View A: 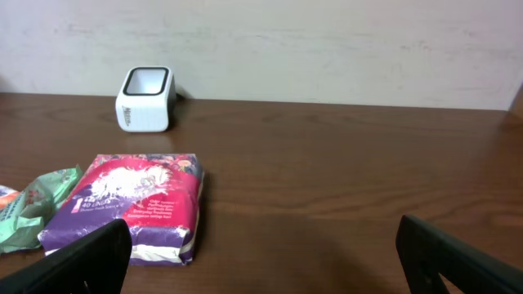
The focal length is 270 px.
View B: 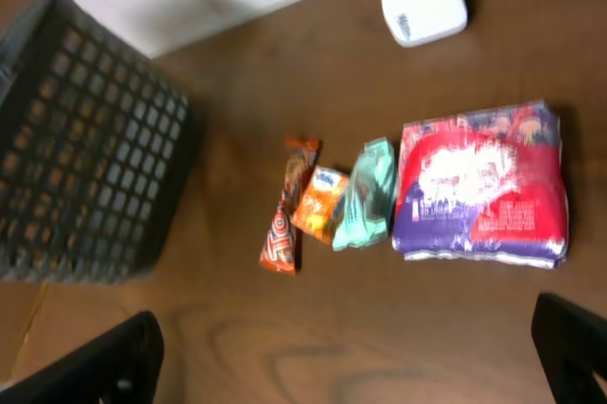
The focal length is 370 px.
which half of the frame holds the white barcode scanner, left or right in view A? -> Left.
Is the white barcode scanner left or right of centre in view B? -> Right.
